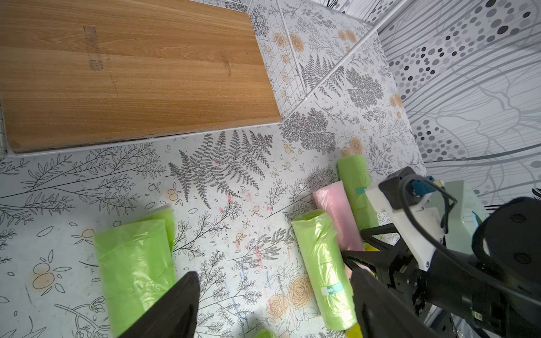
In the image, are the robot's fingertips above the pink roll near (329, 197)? No.
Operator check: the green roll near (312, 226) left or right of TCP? Right, no doubt.
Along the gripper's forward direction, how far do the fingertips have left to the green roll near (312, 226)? The green roll near (312, 226) is 5.4 inches ahead.
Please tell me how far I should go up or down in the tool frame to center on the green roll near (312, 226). You'd move 3.6 inches down.
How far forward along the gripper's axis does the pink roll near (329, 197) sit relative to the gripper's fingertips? Estimated 7.1 inches.
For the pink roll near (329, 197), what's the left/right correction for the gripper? Close to 3.4 inches right.
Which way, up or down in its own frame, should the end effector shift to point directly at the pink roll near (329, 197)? The gripper should go down.
